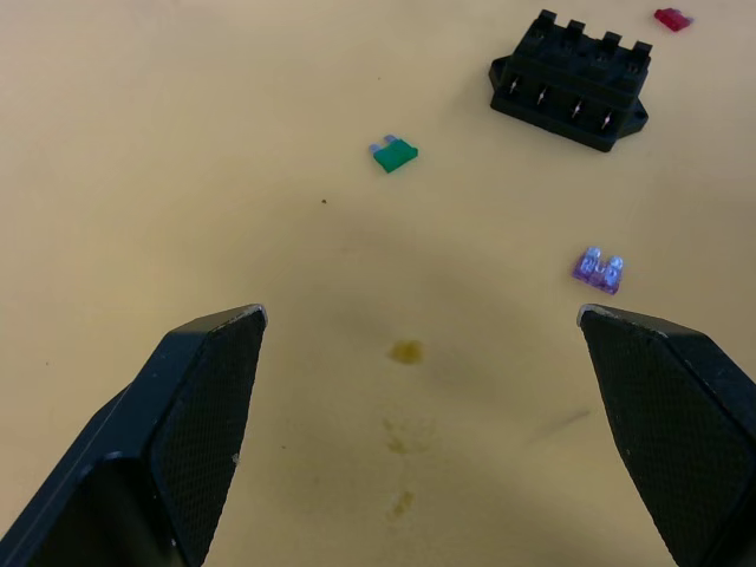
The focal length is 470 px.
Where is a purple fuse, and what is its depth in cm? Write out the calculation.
Position in the image: (599, 274)
Edges: (579, 260), (620, 277)
Apparent size = √((620 - 579)² + (277 - 260)²) = 44 px
True size ≈ 1.7 cm
Distance = focal length · true size / apparent size = 470 · 1.7 / 44 = 18.2 cm
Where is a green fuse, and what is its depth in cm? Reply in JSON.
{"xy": [397, 152], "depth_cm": 21.3}
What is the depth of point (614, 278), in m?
0.181
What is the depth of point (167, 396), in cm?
6.2
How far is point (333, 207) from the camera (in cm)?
20.0
